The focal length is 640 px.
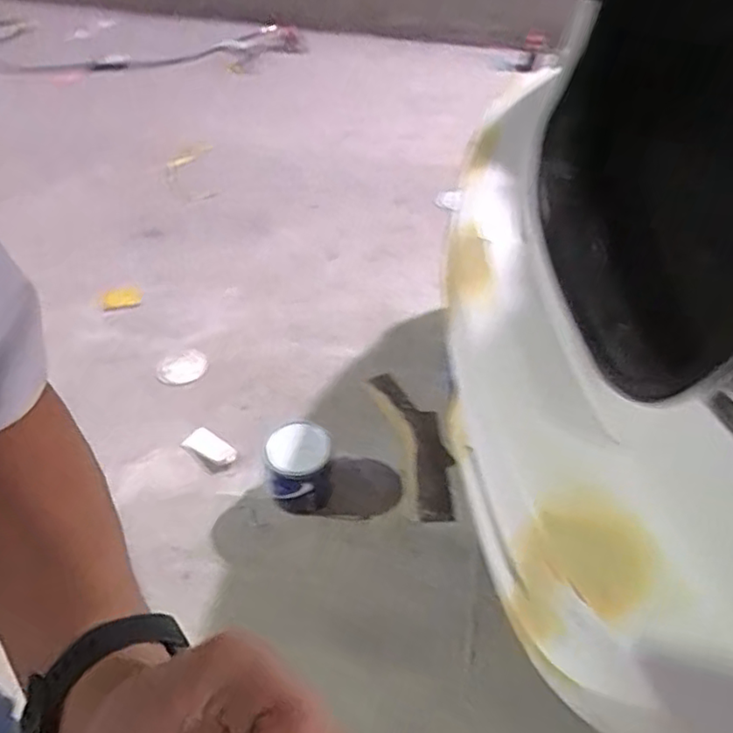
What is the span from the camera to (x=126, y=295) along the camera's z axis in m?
1.727

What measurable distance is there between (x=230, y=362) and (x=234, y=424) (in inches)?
7.12

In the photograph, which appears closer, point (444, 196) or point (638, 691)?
point (638, 691)

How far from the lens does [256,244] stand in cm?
195.0

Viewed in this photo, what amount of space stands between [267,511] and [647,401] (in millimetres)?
872

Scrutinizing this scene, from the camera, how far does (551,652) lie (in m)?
0.771

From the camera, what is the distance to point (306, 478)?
1300mm

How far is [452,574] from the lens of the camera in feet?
4.404

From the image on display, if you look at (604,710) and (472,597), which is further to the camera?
(472,597)

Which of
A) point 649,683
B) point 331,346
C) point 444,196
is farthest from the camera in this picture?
point 444,196

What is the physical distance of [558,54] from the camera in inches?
78.82

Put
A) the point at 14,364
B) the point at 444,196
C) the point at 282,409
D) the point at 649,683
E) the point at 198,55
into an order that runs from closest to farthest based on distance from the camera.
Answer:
the point at 14,364 < the point at 649,683 < the point at 282,409 < the point at 444,196 < the point at 198,55

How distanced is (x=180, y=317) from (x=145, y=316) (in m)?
0.089

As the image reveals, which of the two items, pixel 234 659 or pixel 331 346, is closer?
pixel 234 659

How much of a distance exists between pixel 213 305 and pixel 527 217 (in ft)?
3.397

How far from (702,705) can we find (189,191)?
1.821m

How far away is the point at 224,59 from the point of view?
2.248 metres

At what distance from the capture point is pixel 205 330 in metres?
1.734

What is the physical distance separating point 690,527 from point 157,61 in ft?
7.691

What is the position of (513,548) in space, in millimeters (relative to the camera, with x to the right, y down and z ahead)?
(192, 239, 842)

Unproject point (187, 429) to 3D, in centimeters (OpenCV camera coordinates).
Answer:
(-43.9, 15.5, 157.5)

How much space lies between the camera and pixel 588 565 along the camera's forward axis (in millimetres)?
737

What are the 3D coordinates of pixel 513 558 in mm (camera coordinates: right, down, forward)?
(191, 250, 837)
